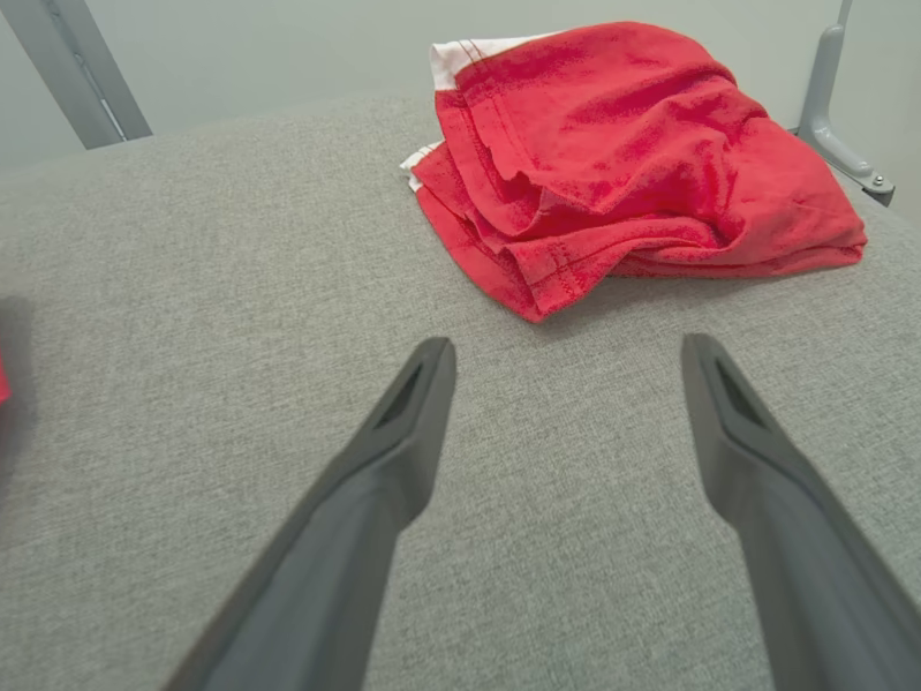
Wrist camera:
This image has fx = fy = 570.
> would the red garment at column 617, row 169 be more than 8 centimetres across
yes
